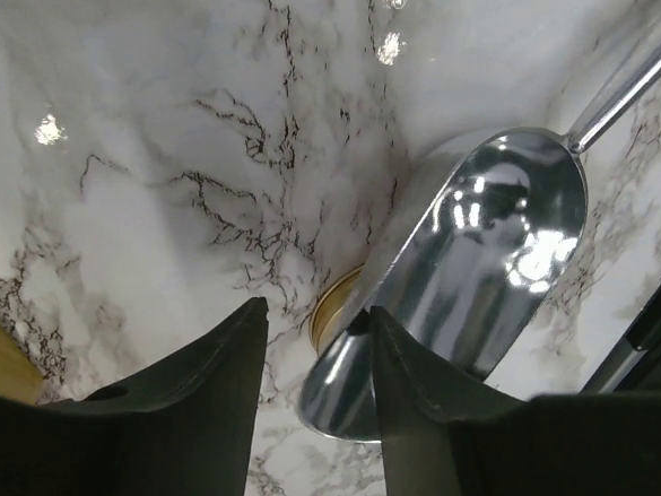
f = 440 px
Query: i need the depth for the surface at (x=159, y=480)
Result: 6.0 cm
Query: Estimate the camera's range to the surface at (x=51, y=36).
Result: 10.9 cm
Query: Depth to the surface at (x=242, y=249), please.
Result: 16.3 cm
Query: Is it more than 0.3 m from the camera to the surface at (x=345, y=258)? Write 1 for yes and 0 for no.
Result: 0
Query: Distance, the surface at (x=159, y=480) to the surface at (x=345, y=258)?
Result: 12.3 cm
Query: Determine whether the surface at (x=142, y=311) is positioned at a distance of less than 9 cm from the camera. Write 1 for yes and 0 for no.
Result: 0
